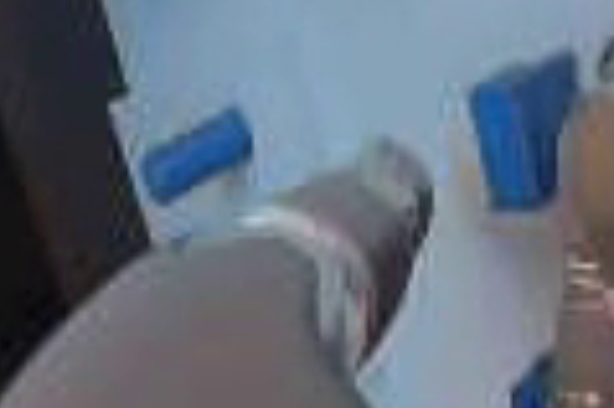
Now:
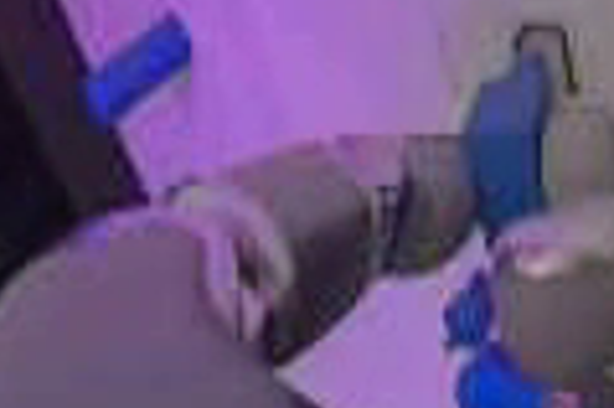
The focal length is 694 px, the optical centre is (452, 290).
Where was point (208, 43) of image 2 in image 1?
[268, 135]
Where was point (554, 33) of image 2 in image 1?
out of view
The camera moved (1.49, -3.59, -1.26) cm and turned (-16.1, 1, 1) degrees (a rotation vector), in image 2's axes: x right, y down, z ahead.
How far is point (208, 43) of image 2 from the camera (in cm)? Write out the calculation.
Same point in image 1: (268, 135)
Lens distortion: too large to triangulate
Estimated depth ≈ 22.8 cm
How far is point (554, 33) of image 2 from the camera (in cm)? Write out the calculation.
Same point in image 1: out of view, so can't triangulate
Estimated depth ≈ 13.1 cm
